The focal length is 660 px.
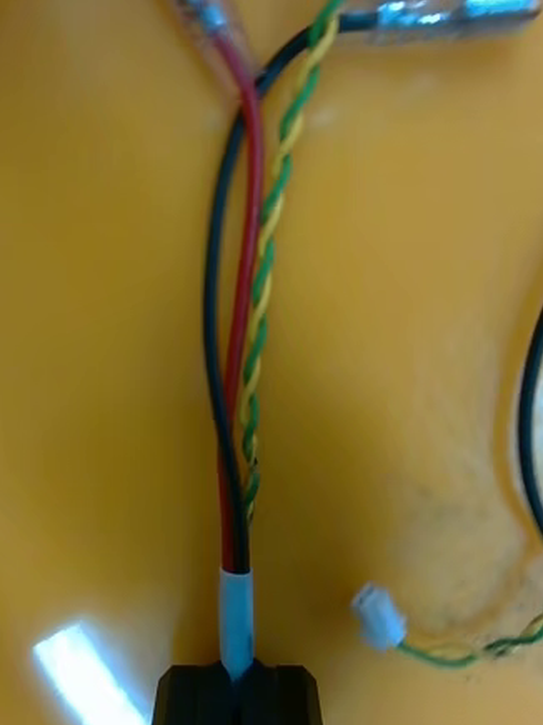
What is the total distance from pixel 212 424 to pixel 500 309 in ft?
0.132

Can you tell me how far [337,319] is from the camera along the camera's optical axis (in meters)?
0.085

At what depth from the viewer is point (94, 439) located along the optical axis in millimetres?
89

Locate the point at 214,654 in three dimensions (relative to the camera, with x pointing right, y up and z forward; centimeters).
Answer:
(-0.9, -4.4, 9.9)

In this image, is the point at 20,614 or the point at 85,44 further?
the point at 20,614

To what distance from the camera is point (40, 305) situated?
0.084 m

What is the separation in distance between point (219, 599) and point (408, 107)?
7.1 cm

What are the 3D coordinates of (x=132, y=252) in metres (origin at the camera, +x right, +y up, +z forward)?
(-0.018, 0.014, 0.082)

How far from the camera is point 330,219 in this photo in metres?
0.081

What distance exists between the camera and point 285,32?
76 mm

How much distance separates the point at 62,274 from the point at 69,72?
2.4 centimetres

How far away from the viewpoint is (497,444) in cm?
9.0

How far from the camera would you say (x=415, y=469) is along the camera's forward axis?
9.1 cm

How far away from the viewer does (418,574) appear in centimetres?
9.5

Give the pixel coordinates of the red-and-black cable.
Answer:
[234,334]

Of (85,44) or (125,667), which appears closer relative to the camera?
(85,44)
